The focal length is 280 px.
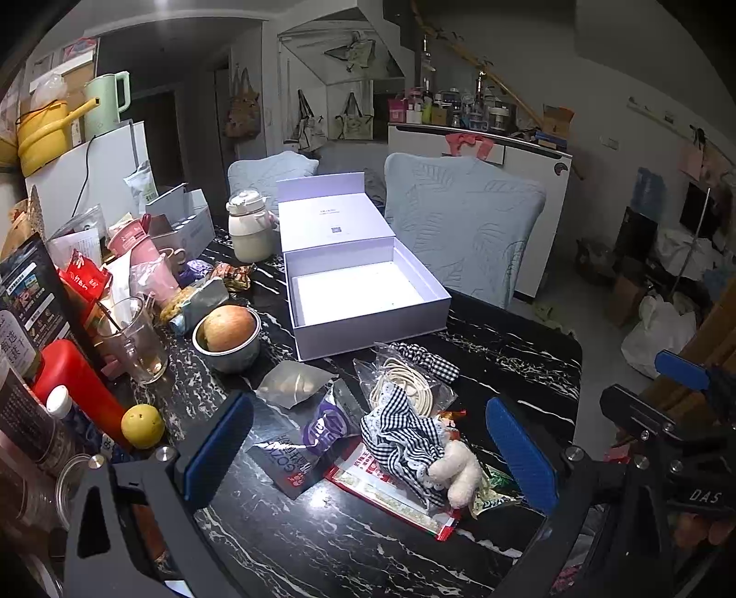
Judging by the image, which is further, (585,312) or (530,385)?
(585,312)

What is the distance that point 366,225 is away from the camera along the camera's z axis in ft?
1.861

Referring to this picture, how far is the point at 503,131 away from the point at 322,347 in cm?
173.9

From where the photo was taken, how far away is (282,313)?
45.3 centimetres

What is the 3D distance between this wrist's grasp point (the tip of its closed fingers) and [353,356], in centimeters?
24.7

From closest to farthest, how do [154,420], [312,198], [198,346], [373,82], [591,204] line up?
1. [154,420]
2. [198,346]
3. [312,198]
4. [591,204]
5. [373,82]

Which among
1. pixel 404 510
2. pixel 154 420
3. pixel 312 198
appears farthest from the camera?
pixel 312 198

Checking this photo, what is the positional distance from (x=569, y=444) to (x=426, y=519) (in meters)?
0.199

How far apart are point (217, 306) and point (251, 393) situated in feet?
0.682

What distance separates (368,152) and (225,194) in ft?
5.903

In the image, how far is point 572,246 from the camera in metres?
2.013

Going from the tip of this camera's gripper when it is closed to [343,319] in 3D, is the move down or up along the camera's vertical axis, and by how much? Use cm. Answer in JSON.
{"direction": "up", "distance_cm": 2.5}

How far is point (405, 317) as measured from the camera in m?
0.378

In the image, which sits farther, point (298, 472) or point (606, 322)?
point (606, 322)

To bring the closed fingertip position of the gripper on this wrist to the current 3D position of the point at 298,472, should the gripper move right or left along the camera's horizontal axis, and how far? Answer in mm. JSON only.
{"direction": "left", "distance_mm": 64}

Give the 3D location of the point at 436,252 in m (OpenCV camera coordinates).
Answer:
(0.184, -0.155, 0.722)

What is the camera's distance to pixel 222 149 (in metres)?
2.437

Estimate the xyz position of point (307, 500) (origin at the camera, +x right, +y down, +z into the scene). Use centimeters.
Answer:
(-5.7, 18.3, 22.4)

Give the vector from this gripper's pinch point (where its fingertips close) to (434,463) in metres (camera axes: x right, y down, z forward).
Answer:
(0.052, 0.081, 0.058)

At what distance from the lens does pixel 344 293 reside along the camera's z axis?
487 millimetres

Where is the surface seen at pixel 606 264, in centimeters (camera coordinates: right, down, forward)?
(208.8, -40.5, 177.9)

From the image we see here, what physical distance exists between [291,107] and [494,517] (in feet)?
7.835

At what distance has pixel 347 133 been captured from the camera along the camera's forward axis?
2.194 metres

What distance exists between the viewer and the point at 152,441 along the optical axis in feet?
0.755

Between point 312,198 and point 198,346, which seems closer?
point 198,346

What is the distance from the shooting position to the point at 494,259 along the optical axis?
65.1 cm

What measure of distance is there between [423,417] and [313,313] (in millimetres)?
249
